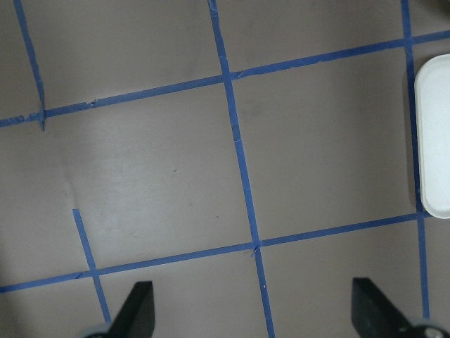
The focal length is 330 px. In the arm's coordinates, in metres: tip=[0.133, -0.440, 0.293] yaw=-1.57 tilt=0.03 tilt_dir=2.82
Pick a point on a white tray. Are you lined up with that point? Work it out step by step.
White tray: pixel (433, 75)
Where the gripper would land: (237, 179)
Offset right in the image: about 0.260 m
Offset up in the image: about 0.133 m
Image right, in the arm's axes = (cos(yaw), sin(yaw)) = (cos(-1.57), sin(-1.57)) = (0.001, -1.000)
Image up, in the arm's axes = (-sin(yaw), cos(yaw)) = (1.000, 0.001)
Move = offset right * image right + offset up * image up = 0.260 * (0.001, -1.000) + 0.133 * (1.000, 0.001) = (0.133, -0.260) m
Target = tip + move = (0.133, -0.440) + (0.133, -0.260) = (0.266, -0.700) m
Distance to move = sqrt(0.133^2 + (-0.260)^2) = 0.292 m
Lined up (within 0.02 m)? 0.292 >= 0.02, so no
